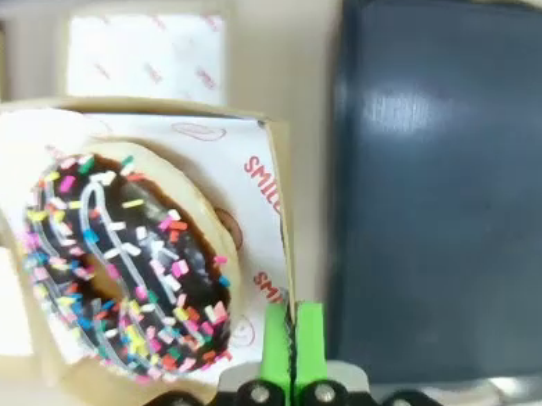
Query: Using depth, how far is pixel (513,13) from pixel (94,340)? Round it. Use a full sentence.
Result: The real-world distance between pixel (513,13) and pixel (94,340) is approximately 38 cm.
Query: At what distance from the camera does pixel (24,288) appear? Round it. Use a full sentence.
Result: Relative to the camera, pixel (24,288) sits at a depth of 44 cm.
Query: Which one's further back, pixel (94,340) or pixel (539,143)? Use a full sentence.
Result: Given pixel (94,340) and pixel (539,143), the farther one from the lens is pixel (539,143).
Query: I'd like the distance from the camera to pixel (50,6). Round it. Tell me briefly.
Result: The camera sees pixel (50,6) at a depth of 37 cm.
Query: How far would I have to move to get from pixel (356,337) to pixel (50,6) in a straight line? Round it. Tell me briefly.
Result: The 3D distance between pixel (356,337) and pixel (50,6) comes to 39 cm.
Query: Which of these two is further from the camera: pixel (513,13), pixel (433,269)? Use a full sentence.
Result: Between pixel (513,13) and pixel (433,269), the more distant from the lens is pixel (433,269).
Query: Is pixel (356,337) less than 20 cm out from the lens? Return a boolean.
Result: False
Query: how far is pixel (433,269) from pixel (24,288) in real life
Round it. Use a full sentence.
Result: Measured point to point, pixel (24,288) and pixel (433,269) are 38 cm apart.
